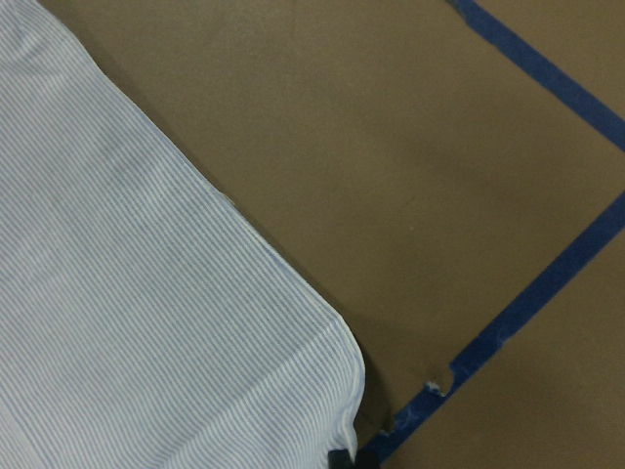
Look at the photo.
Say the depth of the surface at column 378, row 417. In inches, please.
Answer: Approximately 7.8 in.
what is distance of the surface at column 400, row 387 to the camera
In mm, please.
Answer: Approximately 197 mm.
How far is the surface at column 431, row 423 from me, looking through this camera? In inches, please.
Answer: Approximately 7.6 in.
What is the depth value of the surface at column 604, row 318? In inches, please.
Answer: Approximately 7.2 in.
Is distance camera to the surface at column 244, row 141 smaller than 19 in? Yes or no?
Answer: Yes.
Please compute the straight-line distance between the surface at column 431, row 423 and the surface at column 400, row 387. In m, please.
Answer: Approximately 0.019 m.
